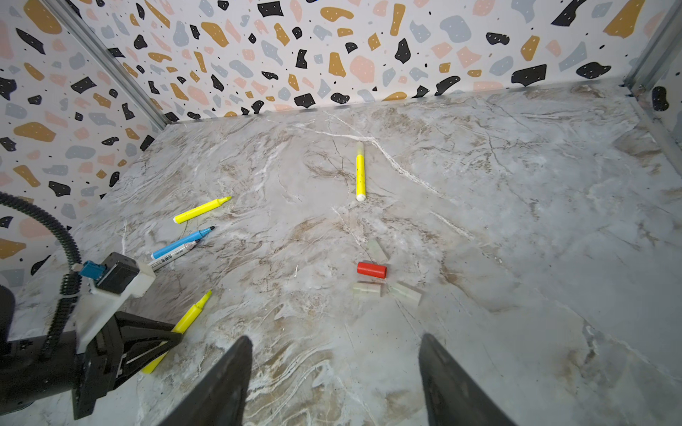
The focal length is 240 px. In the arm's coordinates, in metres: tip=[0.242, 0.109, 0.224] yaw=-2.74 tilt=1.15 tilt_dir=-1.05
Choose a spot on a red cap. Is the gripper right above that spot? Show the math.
Red cap: at (370, 269)
Going straight down, the gripper lands at: (384, 388)
Error right in the picture ≈ 0.000 m
Error up in the picture ≈ 0.123 m
Picture right, in the arm's axes = (cos(yaw), sin(yaw)) = (cos(-2.74), sin(-2.74)) = (-0.920, -0.391)
Picture up, in the arm's axes = (-sin(yaw), cos(yaw)) = (0.391, -0.920)
Move = error right * picture right + error up * picture up = 0.000 * (-0.920, -0.391) + 0.123 * (0.391, -0.920) = (0.048, -0.113) m
Goal = tip + move = (0.242, 0.109) + (0.048, -0.113) = (0.290, -0.004) m
Distance to move = sqrt(0.048^2 + (-0.113)^2) = 0.123 m
Lined up (within 0.02 m)? 0.123 >= 0.02, so no
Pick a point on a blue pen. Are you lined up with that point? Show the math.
Blue pen: at (200, 234)
Going straight down, the gripper lands at: (384, 388)
Error right in the picture ≈ -0.306 m
Error up in the picture ≈ 0.227 m
Picture right, in the arm's axes = (cos(yaw), sin(yaw)) = (cos(-2.74), sin(-2.74)) = (-0.920, -0.391)
Picture up, in the arm's axes = (-sin(yaw), cos(yaw)) = (0.391, -0.920)
Move = error right * picture right + error up * picture up = -0.306 * (-0.920, -0.391) + 0.227 * (0.391, -0.920) = (0.370, -0.089) m
Goal = tip + move = (0.242, 0.109) + (0.370, -0.089) = (0.612, 0.020) m
Distance to move = sqrt(0.370^2 + (-0.089)^2) = 0.381 m
Lined up (within 0.02 m)? 0.381 >= 0.02, so no
